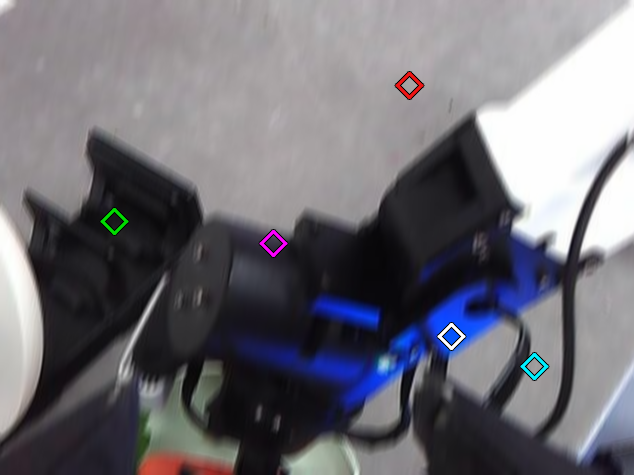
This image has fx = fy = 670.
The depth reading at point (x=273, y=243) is 28 centimetres.
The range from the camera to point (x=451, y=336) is 29 centimetres.
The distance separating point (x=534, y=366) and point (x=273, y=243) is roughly 29 centimetres.
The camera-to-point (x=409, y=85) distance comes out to 68 centimetres.
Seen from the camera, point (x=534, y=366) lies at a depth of 49 centimetres.
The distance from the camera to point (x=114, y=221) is 56 centimetres.
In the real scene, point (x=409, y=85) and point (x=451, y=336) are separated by 43 centimetres, point to point.
